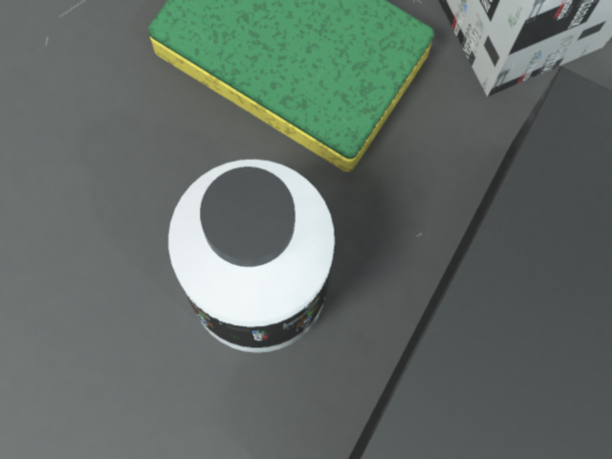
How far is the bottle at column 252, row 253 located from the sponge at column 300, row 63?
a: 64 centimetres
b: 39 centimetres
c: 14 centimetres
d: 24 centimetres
c
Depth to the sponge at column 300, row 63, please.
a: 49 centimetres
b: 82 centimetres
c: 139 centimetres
a
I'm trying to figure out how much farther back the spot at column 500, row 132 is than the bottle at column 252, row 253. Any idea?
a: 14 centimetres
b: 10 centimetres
a
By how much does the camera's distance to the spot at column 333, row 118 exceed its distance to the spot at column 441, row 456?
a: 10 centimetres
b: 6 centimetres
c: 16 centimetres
a
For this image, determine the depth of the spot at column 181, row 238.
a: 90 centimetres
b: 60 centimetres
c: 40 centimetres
c
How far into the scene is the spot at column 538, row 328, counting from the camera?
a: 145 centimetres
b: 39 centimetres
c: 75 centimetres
b
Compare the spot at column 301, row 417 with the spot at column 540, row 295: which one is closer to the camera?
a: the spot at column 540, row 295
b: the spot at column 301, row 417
a
